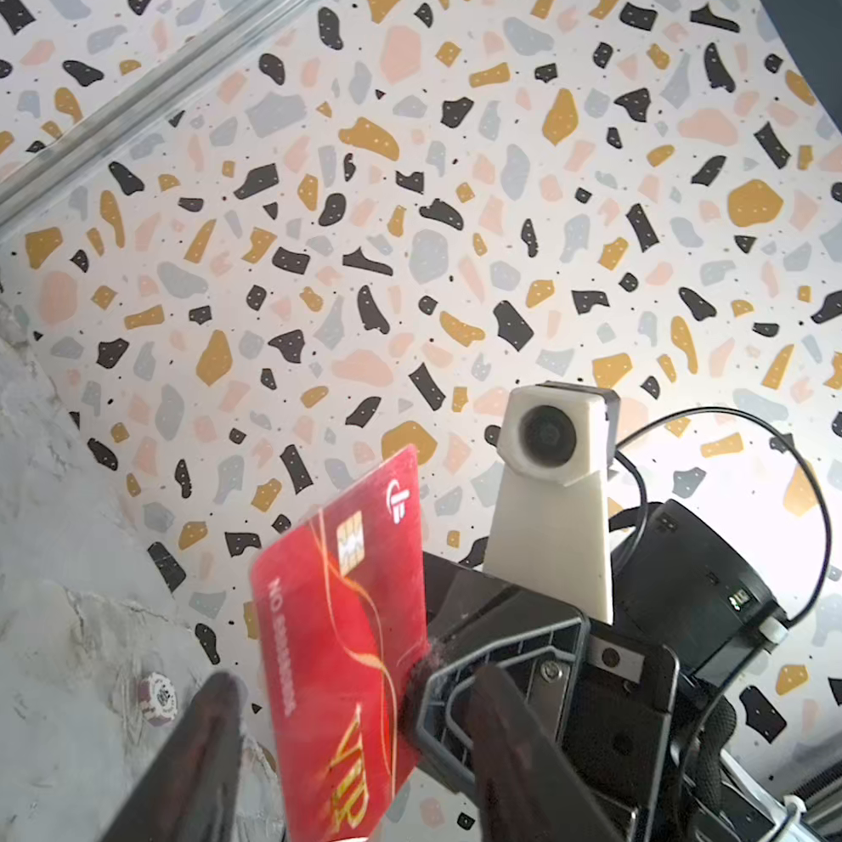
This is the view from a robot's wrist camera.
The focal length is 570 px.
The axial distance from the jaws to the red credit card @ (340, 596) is 0.9 in.
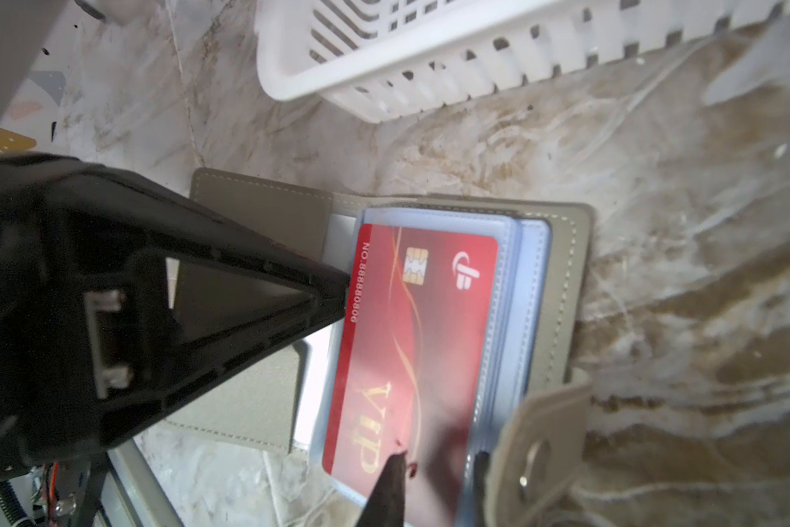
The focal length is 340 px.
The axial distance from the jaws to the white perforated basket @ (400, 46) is 1.5 in.
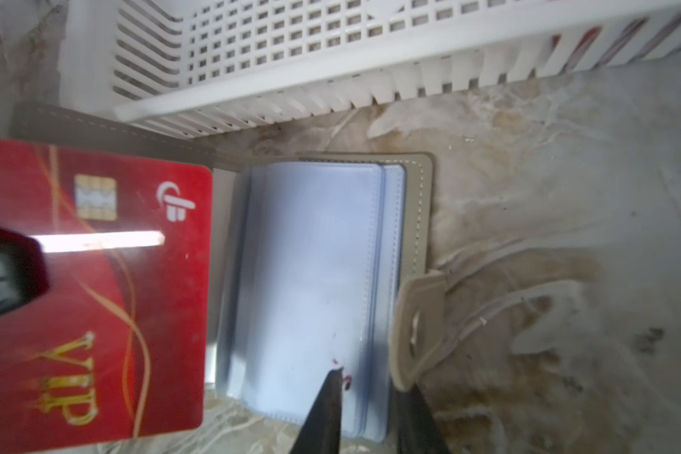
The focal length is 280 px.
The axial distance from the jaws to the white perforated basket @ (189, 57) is 4.7 in.
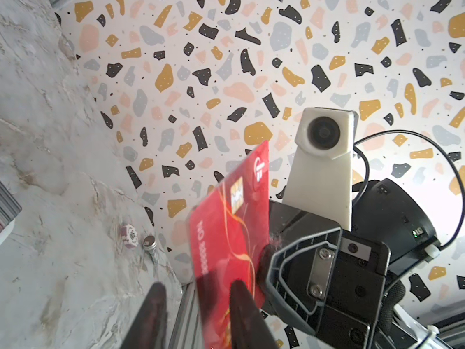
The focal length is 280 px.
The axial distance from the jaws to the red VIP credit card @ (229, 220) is 0.5 in.
